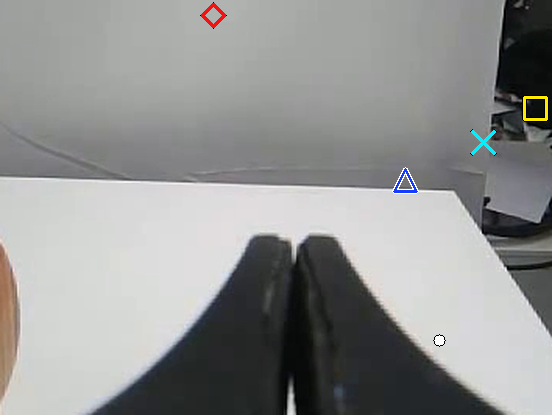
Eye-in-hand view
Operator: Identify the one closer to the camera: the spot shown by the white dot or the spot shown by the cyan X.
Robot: The spot shown by the white dot.
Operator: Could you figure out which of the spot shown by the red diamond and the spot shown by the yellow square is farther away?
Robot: The spot shown by the yellow square.
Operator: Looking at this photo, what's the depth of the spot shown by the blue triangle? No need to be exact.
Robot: 84 cm.
